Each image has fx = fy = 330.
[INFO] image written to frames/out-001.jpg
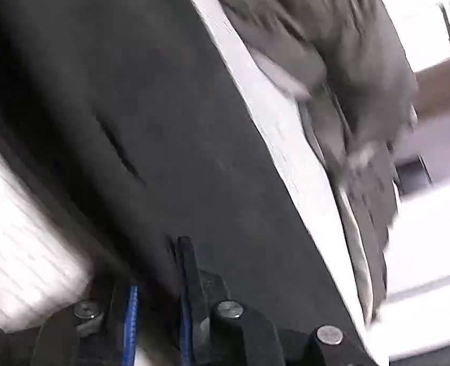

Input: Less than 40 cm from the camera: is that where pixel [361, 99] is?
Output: No
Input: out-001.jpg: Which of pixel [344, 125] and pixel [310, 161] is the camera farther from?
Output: pixel [344, 125]
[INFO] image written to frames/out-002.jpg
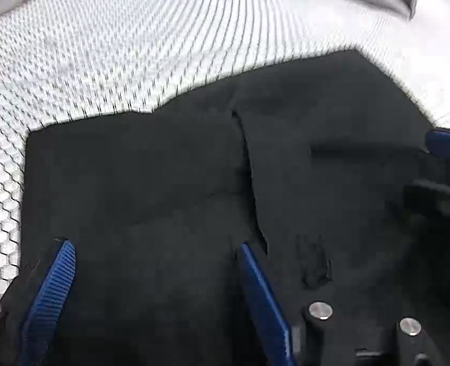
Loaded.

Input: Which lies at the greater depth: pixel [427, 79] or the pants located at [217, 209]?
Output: pixel [427, 79]
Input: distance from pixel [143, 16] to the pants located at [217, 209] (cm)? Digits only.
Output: 31.9
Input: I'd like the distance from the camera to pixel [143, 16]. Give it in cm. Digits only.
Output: 36.0
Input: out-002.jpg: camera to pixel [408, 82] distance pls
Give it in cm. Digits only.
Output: 37.5
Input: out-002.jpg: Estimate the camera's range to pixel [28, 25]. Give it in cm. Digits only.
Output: 31.9
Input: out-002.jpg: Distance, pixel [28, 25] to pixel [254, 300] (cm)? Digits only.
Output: 40.5
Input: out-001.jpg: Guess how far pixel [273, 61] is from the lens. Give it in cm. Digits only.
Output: 60.1
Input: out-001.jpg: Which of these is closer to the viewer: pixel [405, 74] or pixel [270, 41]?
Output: pixel [270, 41]
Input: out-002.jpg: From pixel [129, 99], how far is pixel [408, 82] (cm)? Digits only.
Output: 35.5
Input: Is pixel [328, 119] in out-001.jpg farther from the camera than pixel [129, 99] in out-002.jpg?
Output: Yes
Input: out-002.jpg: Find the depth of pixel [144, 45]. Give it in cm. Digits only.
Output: 32.7
